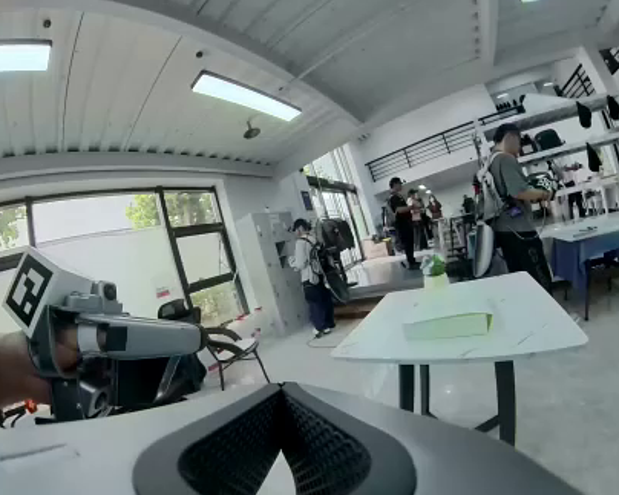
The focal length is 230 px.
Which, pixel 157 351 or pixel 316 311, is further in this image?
pixel 316 311

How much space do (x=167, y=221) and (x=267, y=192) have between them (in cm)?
194.8

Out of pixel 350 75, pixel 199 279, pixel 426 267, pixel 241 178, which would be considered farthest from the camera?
pixel 241 178

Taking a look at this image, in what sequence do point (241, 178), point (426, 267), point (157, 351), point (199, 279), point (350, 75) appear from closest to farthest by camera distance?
1. point (157, 351)
2. point (426, 267)
3. point (350, 75)
4. point (199, 279)
5. point (241, 178)

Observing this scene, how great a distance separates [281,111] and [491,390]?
2899mm

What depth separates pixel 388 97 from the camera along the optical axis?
2.993 metres

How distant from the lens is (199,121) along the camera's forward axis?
2.411m

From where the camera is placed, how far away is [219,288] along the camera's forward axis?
11.227 feet

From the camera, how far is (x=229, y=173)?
3.659 m

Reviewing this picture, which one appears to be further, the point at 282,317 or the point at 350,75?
the point at 282,317

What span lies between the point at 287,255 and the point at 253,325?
1220mm

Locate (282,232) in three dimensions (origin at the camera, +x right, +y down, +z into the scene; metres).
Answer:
(-0.427, -0.250, 3.702)

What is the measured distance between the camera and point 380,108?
10.226 feet

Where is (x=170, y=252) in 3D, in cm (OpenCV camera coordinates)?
(-191.0, 3.4, 287.6)

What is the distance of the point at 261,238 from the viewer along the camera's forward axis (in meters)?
3.296

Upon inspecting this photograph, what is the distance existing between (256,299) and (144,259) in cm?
171.1

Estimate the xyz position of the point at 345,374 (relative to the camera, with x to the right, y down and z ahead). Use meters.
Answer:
(0.348, 1.152, 1.927)

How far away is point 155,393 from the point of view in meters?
0.177

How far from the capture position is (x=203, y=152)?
3.096 meters

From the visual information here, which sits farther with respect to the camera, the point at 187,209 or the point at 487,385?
the point at 187,209

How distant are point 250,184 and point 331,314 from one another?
2.635 meters

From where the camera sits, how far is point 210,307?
3223 mm

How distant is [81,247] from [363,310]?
3846 millimetres
